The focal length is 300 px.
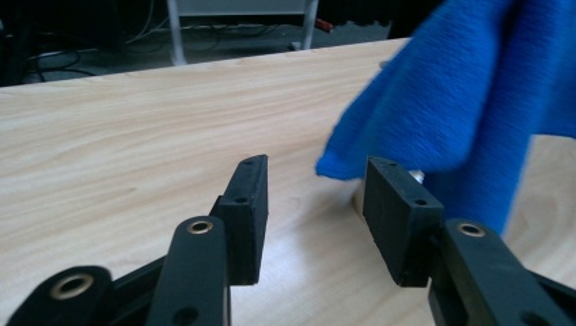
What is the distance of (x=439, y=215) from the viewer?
0.071m

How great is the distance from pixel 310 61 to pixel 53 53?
5.452 feet

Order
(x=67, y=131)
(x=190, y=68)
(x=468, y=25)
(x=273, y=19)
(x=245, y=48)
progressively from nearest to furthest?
(x=468, y=25) → (x=67, y=131) → (x=190, y=68) → (x=245, y=48) → (x=273, y=19)

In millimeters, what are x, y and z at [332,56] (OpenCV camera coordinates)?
(65, -160, 440)

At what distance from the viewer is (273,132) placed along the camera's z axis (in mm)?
302

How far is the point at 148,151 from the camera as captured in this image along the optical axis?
26.2 cm

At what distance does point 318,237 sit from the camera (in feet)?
0.735

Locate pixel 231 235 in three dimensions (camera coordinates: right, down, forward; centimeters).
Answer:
(-1.4, 1.8, 7.5)

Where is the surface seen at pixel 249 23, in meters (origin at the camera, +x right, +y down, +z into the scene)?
(-0.269, -0.960, 2.019)

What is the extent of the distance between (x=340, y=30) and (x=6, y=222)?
2434mm

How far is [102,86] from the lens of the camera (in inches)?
12.53

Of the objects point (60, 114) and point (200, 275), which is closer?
point (200, 275)

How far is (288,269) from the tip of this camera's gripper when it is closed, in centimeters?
11.2

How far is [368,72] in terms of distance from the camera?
0.421 meters

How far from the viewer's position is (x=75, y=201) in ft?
0.715

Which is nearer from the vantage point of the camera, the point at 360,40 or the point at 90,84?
the point at 90,84

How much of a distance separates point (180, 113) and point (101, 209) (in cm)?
12.5

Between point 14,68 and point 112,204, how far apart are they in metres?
1.427

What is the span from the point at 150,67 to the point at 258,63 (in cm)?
135.0

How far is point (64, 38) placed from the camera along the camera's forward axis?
1584mm

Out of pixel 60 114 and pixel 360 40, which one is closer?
pixel 60 114

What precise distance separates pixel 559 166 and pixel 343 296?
0.306 metres

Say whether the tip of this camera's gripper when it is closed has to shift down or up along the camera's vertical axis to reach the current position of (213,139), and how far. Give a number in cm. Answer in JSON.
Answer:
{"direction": "up", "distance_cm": 3.1}

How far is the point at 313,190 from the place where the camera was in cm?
25.5

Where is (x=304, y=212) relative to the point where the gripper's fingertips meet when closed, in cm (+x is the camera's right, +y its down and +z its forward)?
(0.4, 3.2, 12.5)

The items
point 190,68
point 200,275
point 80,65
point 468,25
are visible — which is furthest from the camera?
point 80,65

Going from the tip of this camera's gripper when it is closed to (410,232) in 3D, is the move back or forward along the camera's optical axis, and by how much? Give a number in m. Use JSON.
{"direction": "back", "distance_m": 0.040}
